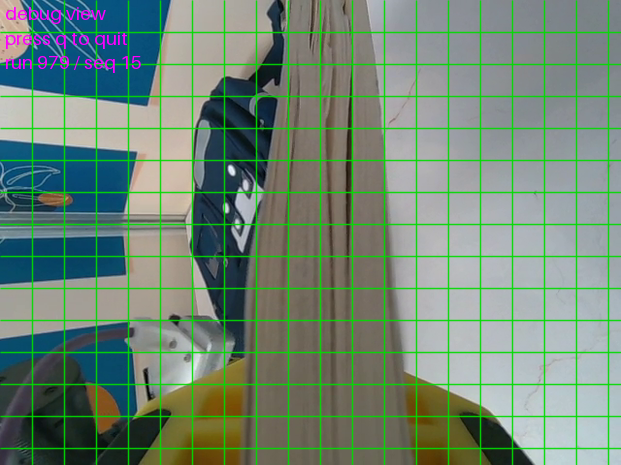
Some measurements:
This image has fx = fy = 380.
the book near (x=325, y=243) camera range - 6.4 centimetres.
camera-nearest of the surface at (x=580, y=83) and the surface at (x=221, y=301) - The surface at (x=580, y=83).
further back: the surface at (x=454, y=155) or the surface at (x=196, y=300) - The surface at (x=196, y=300).
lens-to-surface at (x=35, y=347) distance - 72.6 centimetres.
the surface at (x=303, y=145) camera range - 6.8 centimetres.
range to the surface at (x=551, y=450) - 21.7 centimetres.
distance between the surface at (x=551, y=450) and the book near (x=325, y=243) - 24.0 centimetres.
